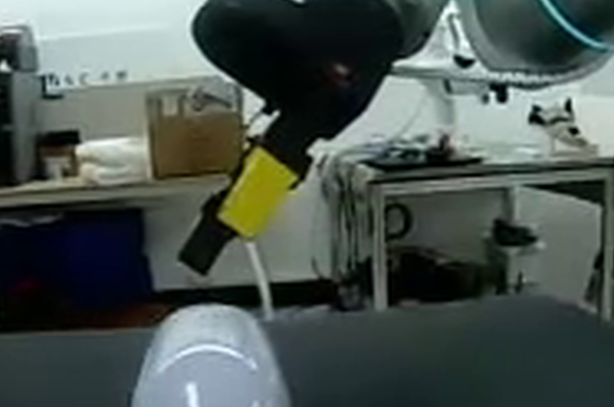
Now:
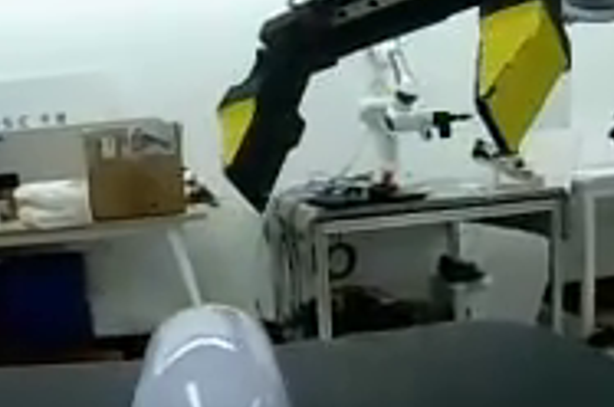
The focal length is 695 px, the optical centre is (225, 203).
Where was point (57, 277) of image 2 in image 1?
[118, 232]
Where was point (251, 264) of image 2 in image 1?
[309, 222]
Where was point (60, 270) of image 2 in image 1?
[121, 225]
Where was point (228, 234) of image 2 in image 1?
hidden
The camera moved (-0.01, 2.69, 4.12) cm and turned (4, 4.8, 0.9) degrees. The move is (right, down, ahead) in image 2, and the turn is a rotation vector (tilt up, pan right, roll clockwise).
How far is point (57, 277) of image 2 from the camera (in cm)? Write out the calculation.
Same point in image 1: (118, 232)
Lens distortion: small
With the camera's turn undone = (118, 232) rotated by (-4, -4.8, -0.9) degrees = (58, 284)
Shift in y = 284 - 277 = 7 px, too small to triangulate
Depth ≈ 275.7 cm
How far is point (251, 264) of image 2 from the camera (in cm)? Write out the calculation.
Same point in image 1: (309, 222)
Lens distortion: small
With the camera's turn undone = (309, 222) rotated by (-4, -4.8, -0.9) degrees = (251, 270)
Shift in y = 270 - 264 = 6 px, too small to triangulate
Depth ≈ 315.8 cm
